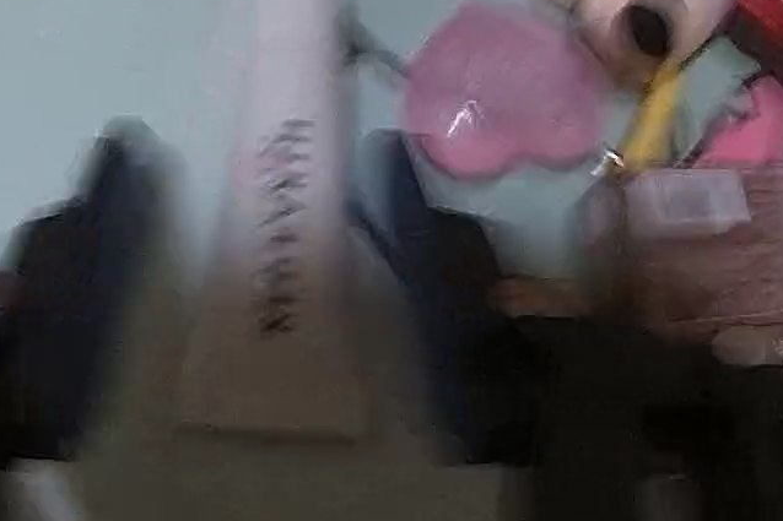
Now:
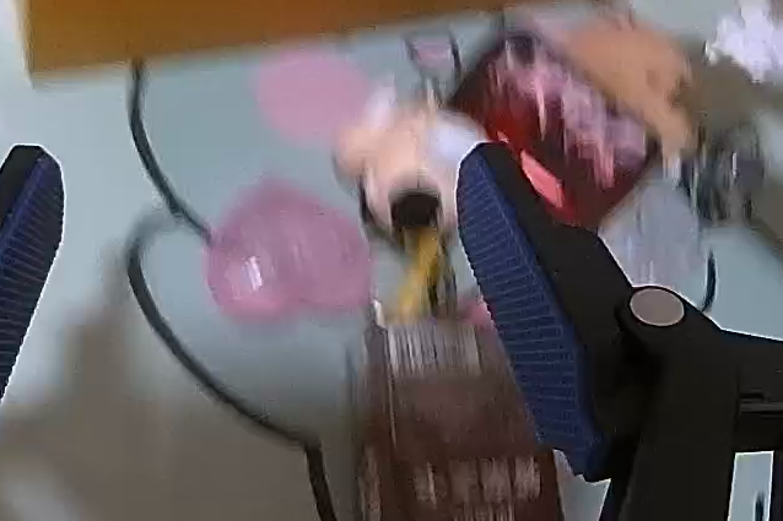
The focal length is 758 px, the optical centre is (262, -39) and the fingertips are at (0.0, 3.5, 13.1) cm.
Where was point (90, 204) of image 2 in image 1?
[251, 41]
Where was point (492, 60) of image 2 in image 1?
out of view
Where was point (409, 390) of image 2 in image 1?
[657, 251]
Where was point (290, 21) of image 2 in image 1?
out of view
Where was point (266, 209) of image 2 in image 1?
[471, 40]
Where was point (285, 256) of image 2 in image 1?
[496, 98]
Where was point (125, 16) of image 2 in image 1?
out of view
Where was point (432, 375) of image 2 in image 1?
[685, 233]
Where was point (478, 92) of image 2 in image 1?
out of view
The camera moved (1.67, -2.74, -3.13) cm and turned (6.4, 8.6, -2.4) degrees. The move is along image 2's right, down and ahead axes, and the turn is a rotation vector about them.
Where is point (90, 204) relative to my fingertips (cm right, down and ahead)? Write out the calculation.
Match in image 1: (251, 41)
Lens distortion: too large to triangulate
Depth by eye ≈ 17.5 cm
Right of the camera ≈ -4.2 cm
Down from the camera ≈ 5.9 cm
Offset = (right, down, depth) − fingertips = (-4.2, 5.9, 17.5) − (0.0, 3.5, 13.1) = (-4.2, 2.4, 4.4) cm
Is that point where the fingertips would close? no
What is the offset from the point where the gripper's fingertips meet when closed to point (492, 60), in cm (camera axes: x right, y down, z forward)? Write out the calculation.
Match in image 1: out of view, so can't triangulate
Depth by eye ≈ 19.0 cm
Right of the camera ≈ 6.0 cm
Down from the camera ≈ 2.6 cm
Offset = (right, down, depth) − fingertips = (6.0, 2.6, 19.0) − (0.0, 3.5, 13.1) = (6.0, -0.9, 5.9) cm
Is that point where the fingertips would close? no
